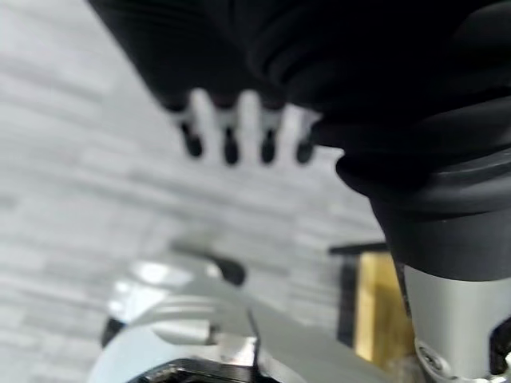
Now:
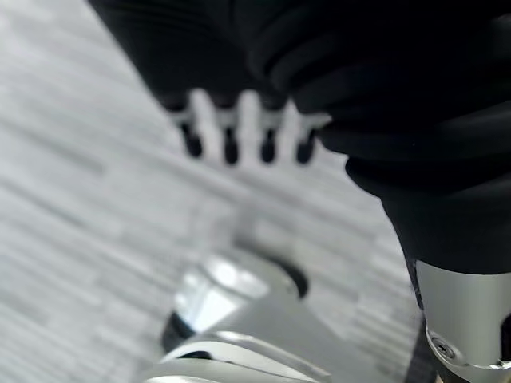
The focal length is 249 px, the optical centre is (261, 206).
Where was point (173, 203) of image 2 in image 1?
[96, 222]
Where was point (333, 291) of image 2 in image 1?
[267, 273]
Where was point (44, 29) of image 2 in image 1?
out of view
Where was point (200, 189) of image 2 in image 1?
[123, 204]
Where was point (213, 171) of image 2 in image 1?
[135, 183]
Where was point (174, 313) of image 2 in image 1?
[111, 319]
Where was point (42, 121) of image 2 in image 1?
out of view
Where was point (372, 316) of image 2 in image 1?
[302, 285]
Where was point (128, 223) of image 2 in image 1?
[47, 253]
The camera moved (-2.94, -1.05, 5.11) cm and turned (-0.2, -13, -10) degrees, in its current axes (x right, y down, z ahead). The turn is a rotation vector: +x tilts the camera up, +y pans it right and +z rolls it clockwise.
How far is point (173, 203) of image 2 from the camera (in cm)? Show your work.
In image 1: (96, 222)
Lens distortion: small
Without the rotation = (96, 222) rotated by (0.2, 13, 10) degrees = (167, 198)
Parallax in x = 167 − 173 = -6 px, too small to triangulate
Estimated depth ≈ 54.5 cm
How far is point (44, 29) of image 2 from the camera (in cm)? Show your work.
In image 1: out of view, so can't triangulate
Estimated depth ≈ 64.0 cm
